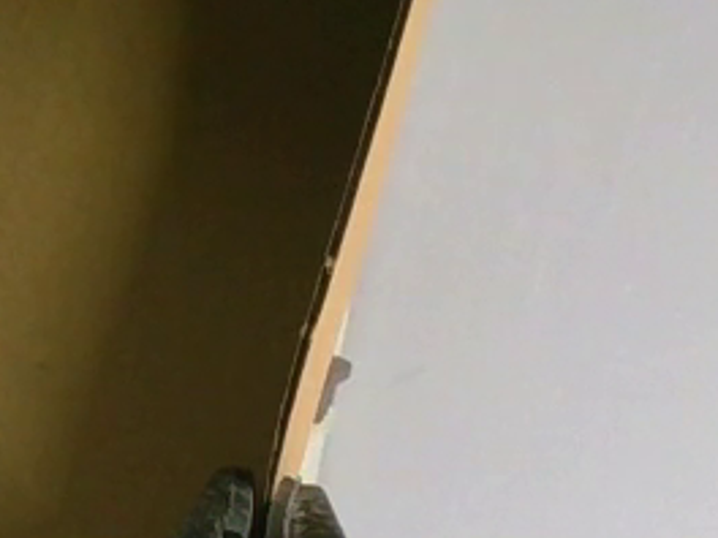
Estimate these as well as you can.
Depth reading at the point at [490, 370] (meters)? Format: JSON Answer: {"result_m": 0.69}
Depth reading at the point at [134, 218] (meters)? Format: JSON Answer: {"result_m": 0.18}
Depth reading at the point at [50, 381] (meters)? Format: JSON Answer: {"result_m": 0.18}
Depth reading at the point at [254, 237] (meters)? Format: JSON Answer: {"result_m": 0.18}
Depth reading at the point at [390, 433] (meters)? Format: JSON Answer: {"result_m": 0.71}
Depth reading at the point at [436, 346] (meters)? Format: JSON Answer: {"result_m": 0.70}
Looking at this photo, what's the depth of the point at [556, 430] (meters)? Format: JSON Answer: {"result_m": 0.69}
